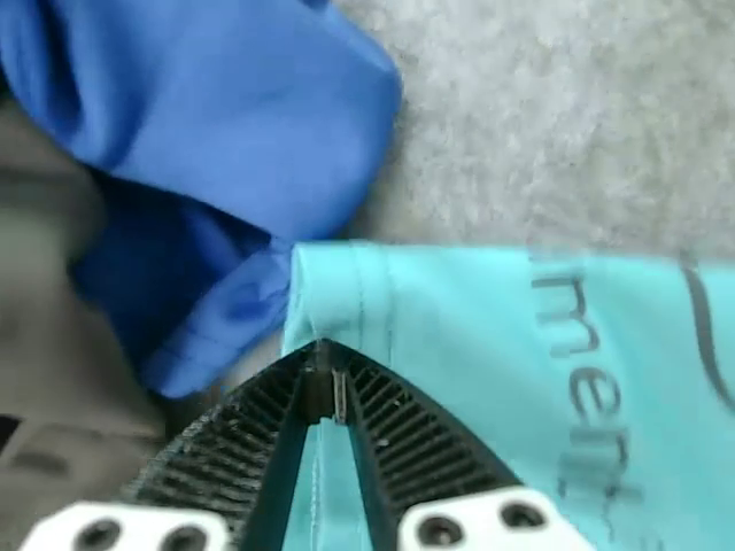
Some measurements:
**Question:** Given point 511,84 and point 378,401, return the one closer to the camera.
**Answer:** point 378,401

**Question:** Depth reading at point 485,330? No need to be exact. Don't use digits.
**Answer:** twelve centimetres

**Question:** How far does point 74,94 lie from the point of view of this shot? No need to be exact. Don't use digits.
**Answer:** ten centimetres

